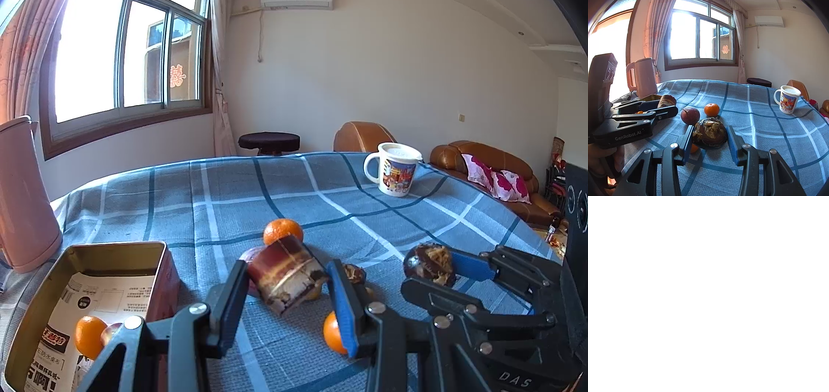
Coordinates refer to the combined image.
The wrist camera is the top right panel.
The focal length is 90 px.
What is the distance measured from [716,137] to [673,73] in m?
1.331

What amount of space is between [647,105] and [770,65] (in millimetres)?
2537

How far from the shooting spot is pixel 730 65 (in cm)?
202.3

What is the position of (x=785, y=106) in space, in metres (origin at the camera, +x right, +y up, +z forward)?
(0.303, -0.011, 0.278)

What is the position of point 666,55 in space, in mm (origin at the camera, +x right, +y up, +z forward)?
(-598, 666, 1053)

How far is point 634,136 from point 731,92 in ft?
1.347

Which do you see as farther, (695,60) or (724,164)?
(695,60)

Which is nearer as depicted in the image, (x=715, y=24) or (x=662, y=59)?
(x=662, y=59)

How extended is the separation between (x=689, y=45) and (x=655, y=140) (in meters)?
1.585

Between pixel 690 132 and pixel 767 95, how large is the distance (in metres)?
0.412

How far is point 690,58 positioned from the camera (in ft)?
4.526

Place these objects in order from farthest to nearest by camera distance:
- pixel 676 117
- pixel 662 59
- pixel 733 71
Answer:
pixel 733 71 → pixel 662 59 → pixel 676 117

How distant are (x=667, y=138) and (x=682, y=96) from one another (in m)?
0.277

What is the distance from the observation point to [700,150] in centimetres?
17.2

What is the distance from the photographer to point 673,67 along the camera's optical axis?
1.182 m

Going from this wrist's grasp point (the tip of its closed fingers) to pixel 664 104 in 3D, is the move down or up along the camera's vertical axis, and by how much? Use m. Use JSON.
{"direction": "up", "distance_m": 0.035}

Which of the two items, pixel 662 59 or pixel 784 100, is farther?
pixel 662 59

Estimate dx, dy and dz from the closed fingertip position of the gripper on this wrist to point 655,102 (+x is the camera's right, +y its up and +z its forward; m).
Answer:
(-0.110, 0.040, 0.032)

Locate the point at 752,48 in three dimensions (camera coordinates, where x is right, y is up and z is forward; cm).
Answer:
(117.2, 150.2, 198.0)

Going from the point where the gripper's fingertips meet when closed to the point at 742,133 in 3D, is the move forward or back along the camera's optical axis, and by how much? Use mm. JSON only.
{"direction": "forward", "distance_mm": 85}

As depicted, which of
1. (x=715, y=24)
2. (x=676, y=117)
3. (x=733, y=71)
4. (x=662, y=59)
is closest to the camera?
(x=676, y=117)

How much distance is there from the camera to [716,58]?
181.0cm

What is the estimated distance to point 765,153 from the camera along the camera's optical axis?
63 millimetres

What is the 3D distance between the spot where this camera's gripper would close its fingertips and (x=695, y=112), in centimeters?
11.5

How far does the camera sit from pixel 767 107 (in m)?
0.340

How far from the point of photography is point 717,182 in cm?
10.8

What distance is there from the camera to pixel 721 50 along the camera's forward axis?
186.0 centimetres
